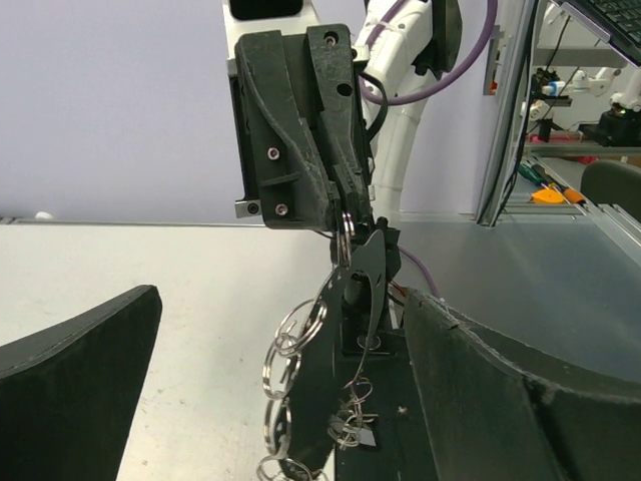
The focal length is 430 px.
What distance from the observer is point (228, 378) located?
0.53 metres

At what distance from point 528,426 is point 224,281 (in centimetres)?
65.3

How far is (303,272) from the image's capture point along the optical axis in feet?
2.36

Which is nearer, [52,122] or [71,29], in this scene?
[71,29]

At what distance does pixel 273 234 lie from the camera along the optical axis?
0.82 metres

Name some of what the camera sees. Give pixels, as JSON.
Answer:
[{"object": "keys", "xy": [354, 426]}]

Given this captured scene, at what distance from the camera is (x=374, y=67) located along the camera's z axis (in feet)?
1.36

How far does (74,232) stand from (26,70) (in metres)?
0.31

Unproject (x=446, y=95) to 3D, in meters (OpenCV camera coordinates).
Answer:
(0.220, -0.254, 0.777)

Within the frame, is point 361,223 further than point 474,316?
No

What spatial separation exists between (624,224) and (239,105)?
89.2 cm

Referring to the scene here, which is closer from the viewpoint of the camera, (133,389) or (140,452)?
(133,389)

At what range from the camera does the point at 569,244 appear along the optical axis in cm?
81.1

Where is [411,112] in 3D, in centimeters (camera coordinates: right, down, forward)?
(10.6, -15.0, 51.8)

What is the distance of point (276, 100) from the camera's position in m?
0.21

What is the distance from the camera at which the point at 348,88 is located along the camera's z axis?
21.6 cm

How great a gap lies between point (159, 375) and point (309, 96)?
1.406ft

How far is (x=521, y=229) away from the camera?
852mm
